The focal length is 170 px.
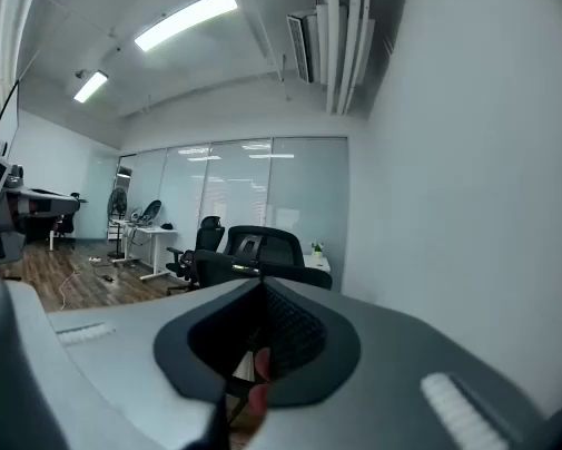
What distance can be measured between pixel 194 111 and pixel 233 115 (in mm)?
966

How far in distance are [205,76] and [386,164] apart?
3.001 meters

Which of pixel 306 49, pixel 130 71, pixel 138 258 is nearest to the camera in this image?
pixel 306 49

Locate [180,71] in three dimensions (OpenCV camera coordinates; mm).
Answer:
(-1660, -2527, 1832)

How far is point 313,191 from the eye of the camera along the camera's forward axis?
2.167 meters

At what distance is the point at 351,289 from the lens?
2043 millimetres

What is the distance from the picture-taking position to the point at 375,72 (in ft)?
4.451

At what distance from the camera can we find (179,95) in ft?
8.283

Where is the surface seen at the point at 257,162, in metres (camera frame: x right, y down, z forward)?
(-0.335, -0.912, 2.320)

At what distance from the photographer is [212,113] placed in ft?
8.135

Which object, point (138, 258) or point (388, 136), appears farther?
point (138, 258)

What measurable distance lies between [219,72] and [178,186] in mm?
2080

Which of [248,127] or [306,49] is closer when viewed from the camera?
[306,49]

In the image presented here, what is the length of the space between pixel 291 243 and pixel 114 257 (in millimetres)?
3898

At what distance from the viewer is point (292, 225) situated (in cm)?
223.1

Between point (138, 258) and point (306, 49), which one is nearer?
point (306, 49)

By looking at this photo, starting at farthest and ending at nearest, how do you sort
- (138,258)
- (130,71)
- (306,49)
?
(138,258)
(130,71)
(306,49)

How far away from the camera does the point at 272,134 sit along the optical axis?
2.253 meters

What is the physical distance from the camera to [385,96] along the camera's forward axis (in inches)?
50.09

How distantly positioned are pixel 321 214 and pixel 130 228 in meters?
2.835

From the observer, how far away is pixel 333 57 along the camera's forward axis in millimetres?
1140

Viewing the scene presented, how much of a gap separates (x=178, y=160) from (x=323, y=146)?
254.2 cm

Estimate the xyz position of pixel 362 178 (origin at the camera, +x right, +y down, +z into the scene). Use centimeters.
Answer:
(104.8, -56.3, 201.0)
